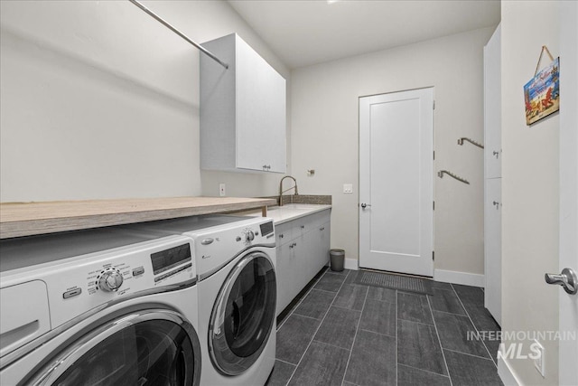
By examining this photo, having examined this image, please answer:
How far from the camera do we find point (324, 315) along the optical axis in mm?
2076

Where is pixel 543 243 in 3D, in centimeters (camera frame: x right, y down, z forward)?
(105, 21, 101)

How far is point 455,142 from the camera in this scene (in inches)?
109

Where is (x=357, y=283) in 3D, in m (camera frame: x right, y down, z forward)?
(0.78, 1.03, 2.77)

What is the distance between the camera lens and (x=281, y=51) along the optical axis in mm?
3129

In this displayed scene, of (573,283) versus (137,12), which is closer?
(573,283)

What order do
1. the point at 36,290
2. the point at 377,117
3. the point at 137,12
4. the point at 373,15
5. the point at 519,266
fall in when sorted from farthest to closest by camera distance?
the point at 377,117, the point at 373,15, the point at 137,12, the point at 519,266, the point at 36,290

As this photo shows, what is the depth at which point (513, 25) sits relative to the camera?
4.18 feet

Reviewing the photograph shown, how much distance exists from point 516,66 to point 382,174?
189cm

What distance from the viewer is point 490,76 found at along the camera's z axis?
205cm

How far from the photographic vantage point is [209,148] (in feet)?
6.41

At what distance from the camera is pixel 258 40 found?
9.29 ft

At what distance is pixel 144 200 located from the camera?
1415mm

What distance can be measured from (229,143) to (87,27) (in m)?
0.97

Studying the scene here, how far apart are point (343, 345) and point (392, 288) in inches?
47.0

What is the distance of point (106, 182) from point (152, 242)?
852 mm

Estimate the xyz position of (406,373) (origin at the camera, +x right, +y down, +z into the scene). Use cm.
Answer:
(70, 107, 144)

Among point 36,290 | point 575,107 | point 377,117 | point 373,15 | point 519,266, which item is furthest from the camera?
point 377,117

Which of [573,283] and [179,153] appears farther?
[179,153]

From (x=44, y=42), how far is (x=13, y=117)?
1.28ft

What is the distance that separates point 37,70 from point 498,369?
9.46ft

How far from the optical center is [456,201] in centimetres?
277

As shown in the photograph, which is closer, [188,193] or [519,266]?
[519,266]
